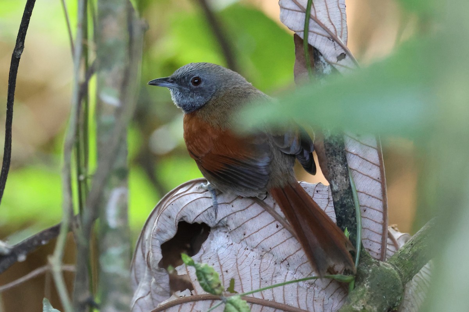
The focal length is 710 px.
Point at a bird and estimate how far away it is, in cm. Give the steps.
Pixel: (253, 156)
Opposite edges: (178, 70), (352, 270)
Size in pixels = √((352 - 178)² + (270 - 70)²) = 265 px
Real size ≈ 12.6 cm
Depth = focal length × real size / size in pixels = 710 × 12.6 / 265 = 33.8 cm
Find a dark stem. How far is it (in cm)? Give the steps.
Pixel: (337, 165)
Opposite edges: (315, 48), (353, 243)
Size in pixels = √((353 - 315)² + (243 - 48)²) = 199 px
Real size ≈ 7.4 cm
Depth = focal length × real size / size in pixels = 710 × 7.4 / 199 = 26.4 cm
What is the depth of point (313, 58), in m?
0.265
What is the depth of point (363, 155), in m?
0.266
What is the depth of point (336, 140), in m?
0.260
